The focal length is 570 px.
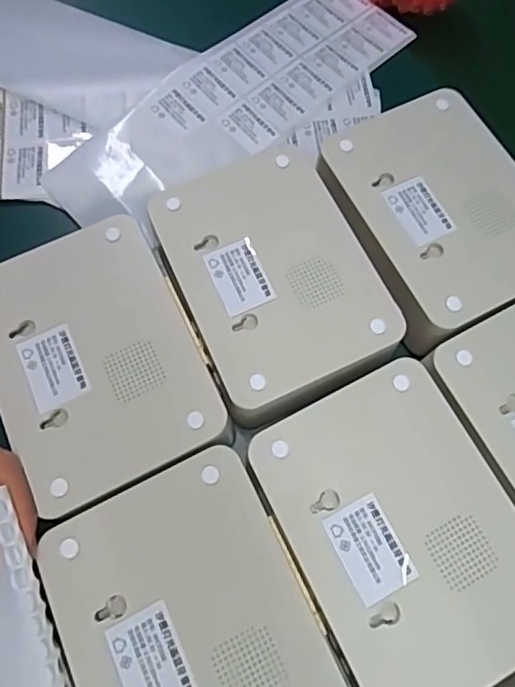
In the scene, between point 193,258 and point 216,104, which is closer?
point 193,258

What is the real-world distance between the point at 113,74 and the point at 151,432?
0.906 ft

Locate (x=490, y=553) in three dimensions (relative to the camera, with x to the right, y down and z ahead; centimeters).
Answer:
(10.8, 9.4, 27.7)

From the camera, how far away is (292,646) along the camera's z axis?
0.874ft

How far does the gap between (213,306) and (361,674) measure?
0.18 m

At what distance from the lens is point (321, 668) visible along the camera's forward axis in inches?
10.39

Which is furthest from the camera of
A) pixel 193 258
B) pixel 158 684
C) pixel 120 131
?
pixel 120 131

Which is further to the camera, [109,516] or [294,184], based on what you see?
[294,184]

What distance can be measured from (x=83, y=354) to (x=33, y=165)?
0.552 ft

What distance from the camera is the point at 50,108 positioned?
39.7 cm

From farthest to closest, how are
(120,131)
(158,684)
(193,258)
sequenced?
1. (120,131)
2. (193,258)
3. (158,684)

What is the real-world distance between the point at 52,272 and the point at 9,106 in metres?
0.17

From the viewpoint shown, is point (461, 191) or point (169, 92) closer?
point (461, 191)

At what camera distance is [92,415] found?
0.29 metres

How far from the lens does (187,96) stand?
39.7 centimetres

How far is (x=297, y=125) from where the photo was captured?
0.40 m

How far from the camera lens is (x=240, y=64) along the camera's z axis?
40.6 cm

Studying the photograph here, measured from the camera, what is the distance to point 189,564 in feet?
0.91

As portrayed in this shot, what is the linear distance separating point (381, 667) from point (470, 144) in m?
0.28

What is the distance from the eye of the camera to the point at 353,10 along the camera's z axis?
0.43 m

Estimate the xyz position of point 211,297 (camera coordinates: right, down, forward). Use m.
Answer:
(-0.025, -0.027, 0.314)

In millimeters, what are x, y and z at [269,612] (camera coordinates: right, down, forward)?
(5, 117, 270)

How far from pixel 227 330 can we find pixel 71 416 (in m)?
0.09
